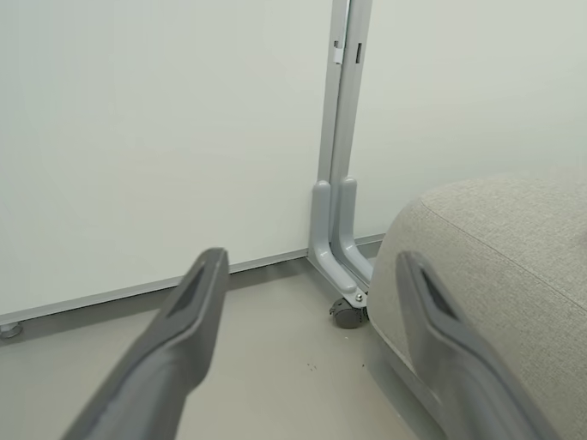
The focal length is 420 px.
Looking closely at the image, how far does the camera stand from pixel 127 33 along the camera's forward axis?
1.932ft

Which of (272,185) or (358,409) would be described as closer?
(358,409)

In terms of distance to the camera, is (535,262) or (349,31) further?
(349,31)

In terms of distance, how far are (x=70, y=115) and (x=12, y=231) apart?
0.645ft

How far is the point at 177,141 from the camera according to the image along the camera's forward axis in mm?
685

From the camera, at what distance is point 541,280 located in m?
0.42

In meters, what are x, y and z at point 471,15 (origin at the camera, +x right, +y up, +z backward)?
(0.357, 0.411, -0.847)

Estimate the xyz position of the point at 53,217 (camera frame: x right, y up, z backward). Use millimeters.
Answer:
(-367, 4, -644)

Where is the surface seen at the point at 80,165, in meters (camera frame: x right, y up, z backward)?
(-0.317, 0.080, -0.632)

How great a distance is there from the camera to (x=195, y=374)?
0.08 meters

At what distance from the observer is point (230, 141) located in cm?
72.6

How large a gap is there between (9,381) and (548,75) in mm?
1301

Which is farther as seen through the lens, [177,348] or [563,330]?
[563,330]

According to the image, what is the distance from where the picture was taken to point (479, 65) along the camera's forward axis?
911 millimetres

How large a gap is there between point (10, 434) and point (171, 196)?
1.375ft

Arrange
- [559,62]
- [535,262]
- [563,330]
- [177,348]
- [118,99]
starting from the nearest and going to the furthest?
[177,348], [563,330], [535,262], [118,99], [559,62]

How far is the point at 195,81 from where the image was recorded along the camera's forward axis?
0.66 meters

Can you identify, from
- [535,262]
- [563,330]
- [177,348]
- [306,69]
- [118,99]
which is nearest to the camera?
[177,348]

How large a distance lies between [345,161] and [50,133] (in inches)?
20.40

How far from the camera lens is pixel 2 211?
0.61 m

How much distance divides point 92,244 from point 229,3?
435mm

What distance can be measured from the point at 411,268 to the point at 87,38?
61.3 cm

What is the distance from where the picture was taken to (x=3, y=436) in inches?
22.18
